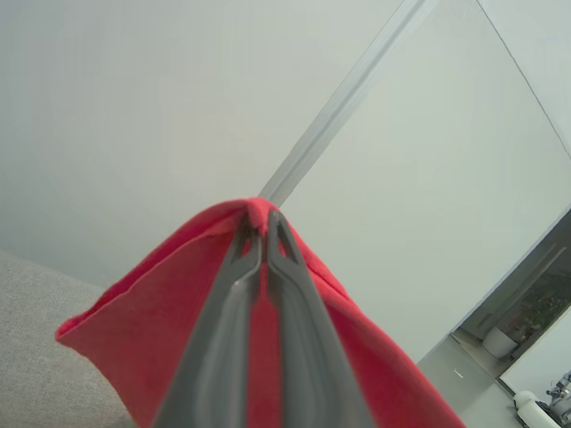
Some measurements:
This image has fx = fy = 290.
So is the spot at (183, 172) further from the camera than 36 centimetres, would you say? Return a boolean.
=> true
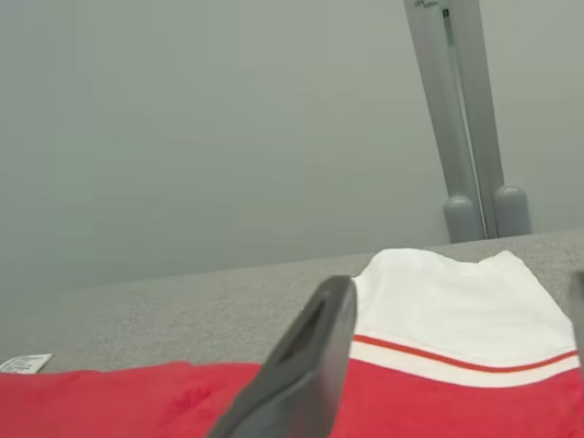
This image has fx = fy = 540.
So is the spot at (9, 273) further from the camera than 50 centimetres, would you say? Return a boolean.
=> true
